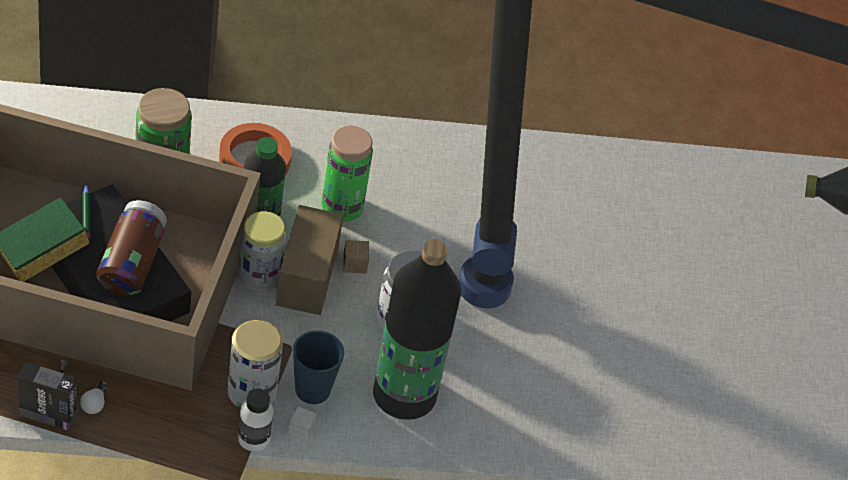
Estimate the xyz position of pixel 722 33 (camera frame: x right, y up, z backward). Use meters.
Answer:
(0.695, 0.481, -4.613)

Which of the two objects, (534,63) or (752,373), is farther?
(534,63)

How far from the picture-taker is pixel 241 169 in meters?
2.755

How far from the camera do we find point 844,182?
257.1 cm

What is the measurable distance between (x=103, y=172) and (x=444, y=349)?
0.587m

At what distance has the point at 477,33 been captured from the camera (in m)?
4.507

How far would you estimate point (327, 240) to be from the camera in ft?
9.024

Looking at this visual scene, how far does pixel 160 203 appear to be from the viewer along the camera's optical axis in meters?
2.833

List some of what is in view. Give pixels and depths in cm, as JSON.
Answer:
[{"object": "cube", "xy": [356, 256], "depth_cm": 279.5}, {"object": "box", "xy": [309, 260], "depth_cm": 272.4}]

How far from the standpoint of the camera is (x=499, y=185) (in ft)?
8.624

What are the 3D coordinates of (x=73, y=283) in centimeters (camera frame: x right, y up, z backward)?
(-47.6, -5.9, -269.4)

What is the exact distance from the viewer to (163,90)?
2.828m

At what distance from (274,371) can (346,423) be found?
133 millimetres

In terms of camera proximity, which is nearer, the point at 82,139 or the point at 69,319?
the point at 69,319

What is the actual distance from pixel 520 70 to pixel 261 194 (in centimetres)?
50.1

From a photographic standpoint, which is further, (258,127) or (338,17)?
(338,17)

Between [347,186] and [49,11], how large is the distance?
1187mm

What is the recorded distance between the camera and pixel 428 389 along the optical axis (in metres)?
2.626
